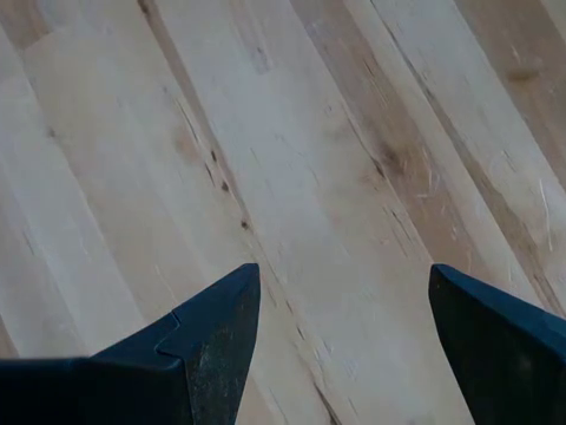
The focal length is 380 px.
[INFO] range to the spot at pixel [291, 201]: 23.7 cm.
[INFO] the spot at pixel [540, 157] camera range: 21.4 cm.
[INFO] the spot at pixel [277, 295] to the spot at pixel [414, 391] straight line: 10.0 cm.
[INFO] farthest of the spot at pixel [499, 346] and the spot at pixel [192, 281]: The spot at pixel [192, 281].
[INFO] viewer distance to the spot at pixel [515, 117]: 21.7 cm.
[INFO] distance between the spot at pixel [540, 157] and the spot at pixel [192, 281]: 22.4 cm.
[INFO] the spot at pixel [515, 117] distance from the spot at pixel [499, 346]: 19.5 cm.
